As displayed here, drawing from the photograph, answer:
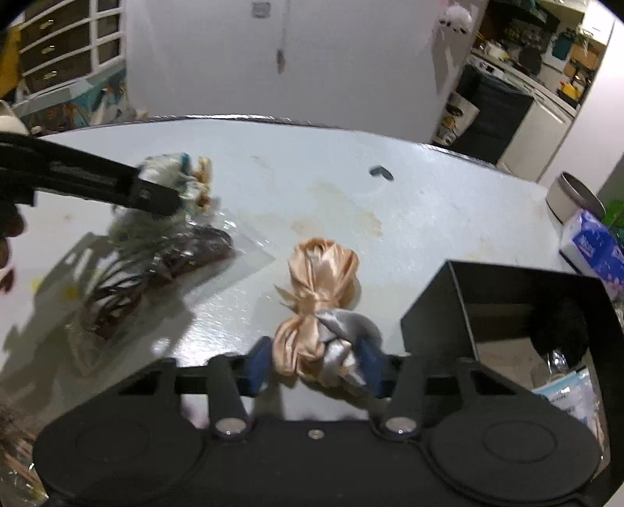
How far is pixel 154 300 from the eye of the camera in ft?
0.54

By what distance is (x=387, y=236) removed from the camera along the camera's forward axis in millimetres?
250

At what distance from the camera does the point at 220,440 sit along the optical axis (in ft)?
0.16

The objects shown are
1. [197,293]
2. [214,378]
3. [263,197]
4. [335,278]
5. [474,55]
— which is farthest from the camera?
[474,55]

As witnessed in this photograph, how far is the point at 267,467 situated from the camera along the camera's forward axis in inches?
1.72

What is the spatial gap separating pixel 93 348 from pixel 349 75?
3.198ft

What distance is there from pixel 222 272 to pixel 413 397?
0.548 feet

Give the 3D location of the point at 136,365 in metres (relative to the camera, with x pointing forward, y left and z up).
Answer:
(0.149, 0.114, -0.059)

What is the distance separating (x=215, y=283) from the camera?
7.66 inches

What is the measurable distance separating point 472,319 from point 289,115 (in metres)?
0.94

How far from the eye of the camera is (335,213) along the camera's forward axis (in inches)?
10.06

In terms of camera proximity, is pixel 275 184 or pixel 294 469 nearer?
pixel 294 469

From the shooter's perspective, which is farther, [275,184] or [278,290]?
[275,184]

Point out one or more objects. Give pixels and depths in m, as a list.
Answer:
- black box (527, 289): 0.175 m

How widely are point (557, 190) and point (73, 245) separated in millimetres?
640

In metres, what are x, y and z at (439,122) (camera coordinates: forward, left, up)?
(0.942, -0.466, 0.573)

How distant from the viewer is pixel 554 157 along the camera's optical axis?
4.193 ft

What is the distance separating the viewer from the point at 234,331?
0.18 m
